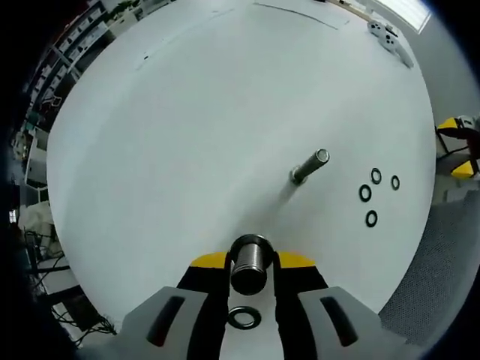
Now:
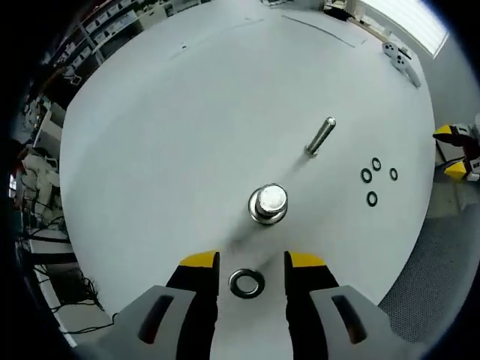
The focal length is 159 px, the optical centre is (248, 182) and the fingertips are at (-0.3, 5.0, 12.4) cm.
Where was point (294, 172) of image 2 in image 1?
[282, 200]
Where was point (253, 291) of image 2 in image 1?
[250, 323]
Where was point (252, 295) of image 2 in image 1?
[250, 326]
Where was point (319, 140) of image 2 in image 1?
[307, 171]
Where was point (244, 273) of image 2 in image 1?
[239, 310]
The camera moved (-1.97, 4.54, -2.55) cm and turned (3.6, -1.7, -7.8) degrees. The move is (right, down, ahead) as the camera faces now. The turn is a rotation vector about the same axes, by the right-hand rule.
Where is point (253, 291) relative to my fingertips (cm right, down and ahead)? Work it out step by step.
In image 1: (250, 323)
Lens distortion: too large to triangulate
Depth ≈ 13.7 cm
Right of the camera ≈ 0.5 cm
Down from the camera ≈ 11.3 cm
Offset = (right, down, depth) - fingertips = (0.5, 11.3, 13.7) - (-0.3, 5.0, 12.4) = (0.8, 6.3, 1.3) cm
Would closing now pinch that exact spot? no
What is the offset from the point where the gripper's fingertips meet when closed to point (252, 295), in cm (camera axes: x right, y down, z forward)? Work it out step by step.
In image 1: (250, 326)
Lens distortion: too large to triangulate
Depth ≈ 13.6 cm
Right of the camera ≈ 0.4 cm
Down from the camera ≈ 11.8 cm
Offset = (right, down, depth) - fingertips = (0.4, 11.8, 13.6) - (-0.3, 5.0, 12.4) = (0.7, 6.8, 1.2) cm
Would closing now pinch that exact spot? no
